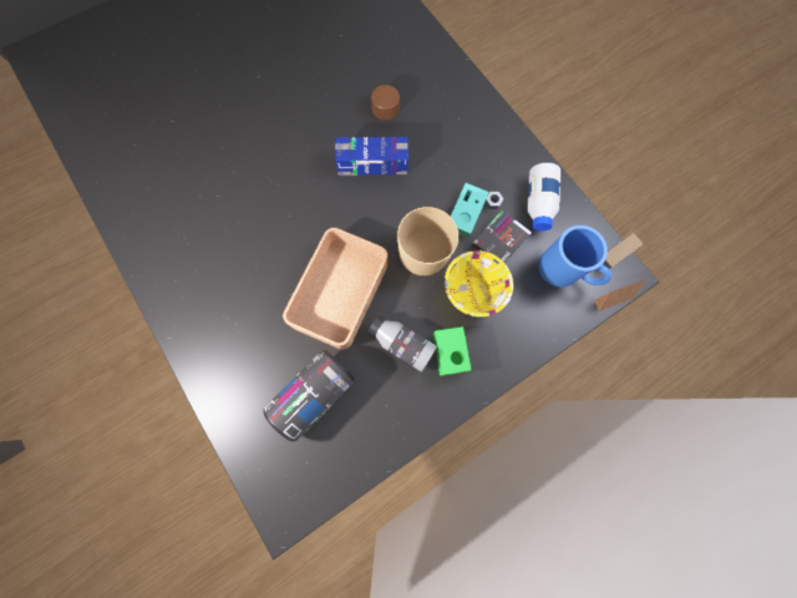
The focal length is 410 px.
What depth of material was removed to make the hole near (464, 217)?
7 mm
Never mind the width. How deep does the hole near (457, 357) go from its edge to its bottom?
19 mm
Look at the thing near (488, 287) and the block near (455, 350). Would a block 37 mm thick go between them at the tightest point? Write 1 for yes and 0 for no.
0
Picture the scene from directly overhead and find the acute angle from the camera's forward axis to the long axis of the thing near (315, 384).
39°
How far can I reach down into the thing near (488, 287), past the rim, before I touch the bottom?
45 mm
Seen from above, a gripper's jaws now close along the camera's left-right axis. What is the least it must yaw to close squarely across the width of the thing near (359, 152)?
84°
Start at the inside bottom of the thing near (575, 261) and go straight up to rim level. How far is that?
84 mm
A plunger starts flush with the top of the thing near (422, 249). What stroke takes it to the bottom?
70 mm
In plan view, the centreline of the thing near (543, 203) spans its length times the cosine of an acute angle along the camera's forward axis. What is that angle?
2°
